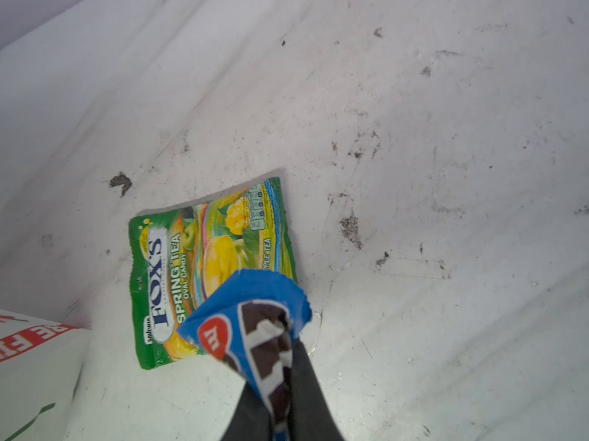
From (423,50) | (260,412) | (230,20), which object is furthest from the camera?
(230,20)

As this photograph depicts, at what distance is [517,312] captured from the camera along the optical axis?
0.183 m

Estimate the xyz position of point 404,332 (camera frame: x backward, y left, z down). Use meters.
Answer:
(-0.195, -0.082, 0.079)

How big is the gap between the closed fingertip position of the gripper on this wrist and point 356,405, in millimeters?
141

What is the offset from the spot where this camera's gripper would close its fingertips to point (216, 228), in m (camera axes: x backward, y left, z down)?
(-0.109, 0.059, -0.042)

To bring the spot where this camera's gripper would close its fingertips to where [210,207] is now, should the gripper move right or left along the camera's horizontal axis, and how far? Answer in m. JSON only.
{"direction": "left", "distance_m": 0.069}

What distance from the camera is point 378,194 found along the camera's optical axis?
8.31 inches

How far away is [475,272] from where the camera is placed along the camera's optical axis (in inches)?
7.50

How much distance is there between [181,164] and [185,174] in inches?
0.48

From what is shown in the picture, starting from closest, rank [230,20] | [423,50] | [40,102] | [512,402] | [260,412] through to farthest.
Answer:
[260,412]
[512,402]
[423,50]
[230,20]
[40,102]

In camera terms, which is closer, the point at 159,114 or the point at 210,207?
the point at 210,207

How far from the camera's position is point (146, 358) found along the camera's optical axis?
0.221 m

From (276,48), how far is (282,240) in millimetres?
187

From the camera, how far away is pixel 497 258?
7.44 inches

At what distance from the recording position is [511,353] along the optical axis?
181mm

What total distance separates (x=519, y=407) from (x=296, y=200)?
20.3cm

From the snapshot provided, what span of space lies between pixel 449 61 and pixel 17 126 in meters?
0.530

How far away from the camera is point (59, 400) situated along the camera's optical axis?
22.2 cm

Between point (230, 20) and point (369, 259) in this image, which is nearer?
point (369, 259)

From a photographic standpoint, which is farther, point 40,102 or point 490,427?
point 40,102

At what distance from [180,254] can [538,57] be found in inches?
12.67

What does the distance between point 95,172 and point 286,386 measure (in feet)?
1.083

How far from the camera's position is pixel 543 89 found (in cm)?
19.6

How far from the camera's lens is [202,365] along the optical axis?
224mm

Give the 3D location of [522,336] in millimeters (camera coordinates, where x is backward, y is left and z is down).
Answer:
(-181, -154, 73)

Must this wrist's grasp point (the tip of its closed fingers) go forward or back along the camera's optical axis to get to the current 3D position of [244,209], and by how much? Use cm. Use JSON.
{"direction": "forward", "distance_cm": 10.7}

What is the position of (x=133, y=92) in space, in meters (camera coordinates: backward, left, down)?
(-0.282, 0.194, -0.145)
